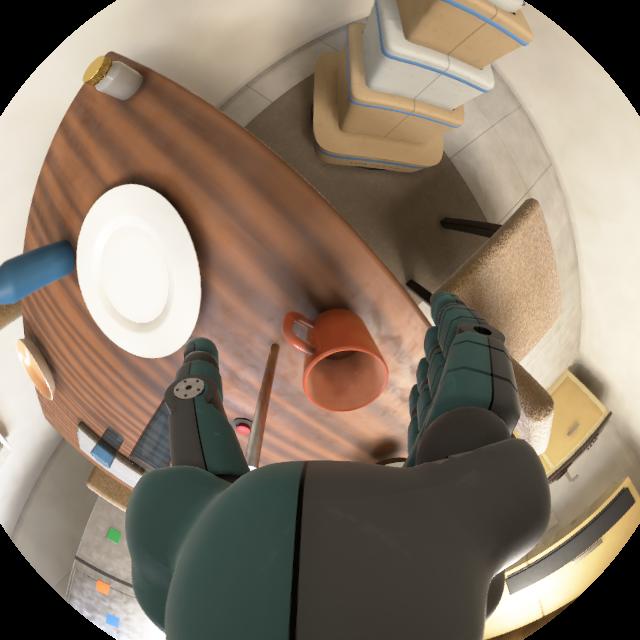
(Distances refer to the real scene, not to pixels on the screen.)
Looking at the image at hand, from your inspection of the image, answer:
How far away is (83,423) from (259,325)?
819mm

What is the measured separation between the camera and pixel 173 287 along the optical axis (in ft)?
0.812

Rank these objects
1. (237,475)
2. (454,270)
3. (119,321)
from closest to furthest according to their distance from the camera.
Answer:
(237,475) < (119,321) < (454,270)

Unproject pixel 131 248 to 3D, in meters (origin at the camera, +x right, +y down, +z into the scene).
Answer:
(-0.258, -0.098, 0.227)

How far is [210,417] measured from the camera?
9.0cm

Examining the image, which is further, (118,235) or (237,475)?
(118,235)

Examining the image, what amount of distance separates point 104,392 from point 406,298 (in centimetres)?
66.2

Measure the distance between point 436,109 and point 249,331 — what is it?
2.281ft

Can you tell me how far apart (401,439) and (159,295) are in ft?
1.695

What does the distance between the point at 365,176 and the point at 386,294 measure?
2.680 ft

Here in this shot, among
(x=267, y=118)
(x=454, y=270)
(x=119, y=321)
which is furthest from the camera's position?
(x=454, y=270)

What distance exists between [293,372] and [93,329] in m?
0.398

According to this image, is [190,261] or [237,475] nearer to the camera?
[237,475]

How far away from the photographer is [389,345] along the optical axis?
31.3cm

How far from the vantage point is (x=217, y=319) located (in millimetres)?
285

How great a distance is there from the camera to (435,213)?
2.979ft

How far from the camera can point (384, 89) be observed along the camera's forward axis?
0.334 metres

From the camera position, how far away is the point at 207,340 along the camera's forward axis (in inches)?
6.48

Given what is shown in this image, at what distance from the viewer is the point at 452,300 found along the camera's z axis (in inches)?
5.22

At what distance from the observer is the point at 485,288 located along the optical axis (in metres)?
0.557

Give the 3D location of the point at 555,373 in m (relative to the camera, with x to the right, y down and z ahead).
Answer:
(2.669, 0.606, 1.546)

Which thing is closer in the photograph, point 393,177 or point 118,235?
point 118,235

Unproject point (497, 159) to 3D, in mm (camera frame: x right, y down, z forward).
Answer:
(971, -878, 756)
